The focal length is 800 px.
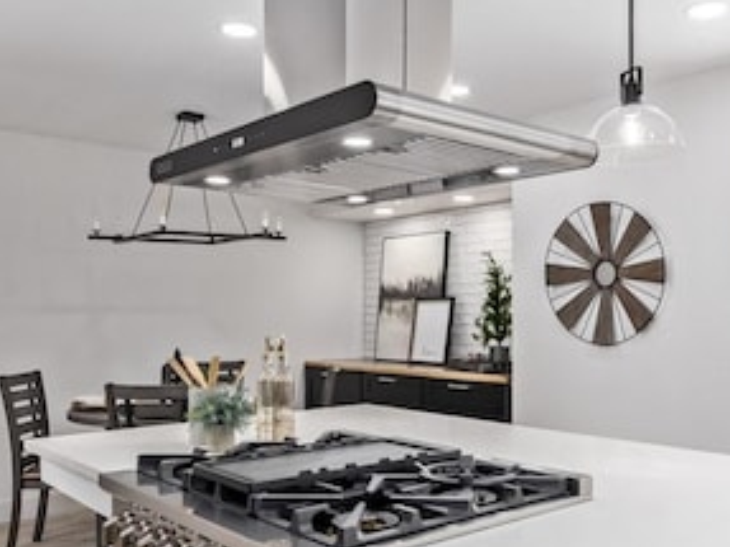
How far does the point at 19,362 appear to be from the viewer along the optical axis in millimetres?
5157

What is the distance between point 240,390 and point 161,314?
379cm

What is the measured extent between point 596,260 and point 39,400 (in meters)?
3.23

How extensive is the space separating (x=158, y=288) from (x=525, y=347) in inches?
106

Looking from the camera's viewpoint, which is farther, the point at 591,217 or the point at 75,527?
the point at 75,527

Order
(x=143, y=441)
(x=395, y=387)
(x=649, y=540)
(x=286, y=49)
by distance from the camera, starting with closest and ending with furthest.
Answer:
(x=649, y=540)
(x=286, y=49)
(x=143, y=441)
(x=395, y=387)

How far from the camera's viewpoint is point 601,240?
4094mm

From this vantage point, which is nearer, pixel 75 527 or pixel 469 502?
pixel 469 502

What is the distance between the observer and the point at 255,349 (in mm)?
6230

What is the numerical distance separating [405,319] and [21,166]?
9.68ft

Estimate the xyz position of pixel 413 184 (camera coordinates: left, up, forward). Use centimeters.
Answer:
(-14, 24, 219)

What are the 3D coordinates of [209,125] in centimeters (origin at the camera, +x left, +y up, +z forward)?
(92, 88, 491)

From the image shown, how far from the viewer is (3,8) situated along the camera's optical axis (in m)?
3.12

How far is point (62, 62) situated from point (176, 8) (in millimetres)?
941

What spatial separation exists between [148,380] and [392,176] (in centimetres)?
408

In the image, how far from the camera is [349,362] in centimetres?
651

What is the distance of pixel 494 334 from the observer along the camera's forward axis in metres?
5.42

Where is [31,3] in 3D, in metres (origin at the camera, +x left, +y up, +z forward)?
(1.21, 0.98, 3.07)

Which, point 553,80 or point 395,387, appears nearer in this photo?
point 553,80

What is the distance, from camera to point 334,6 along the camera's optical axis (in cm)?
174

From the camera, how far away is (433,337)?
20.2 feet

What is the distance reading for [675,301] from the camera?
3.75m

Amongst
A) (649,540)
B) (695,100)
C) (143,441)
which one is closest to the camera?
(649,540)
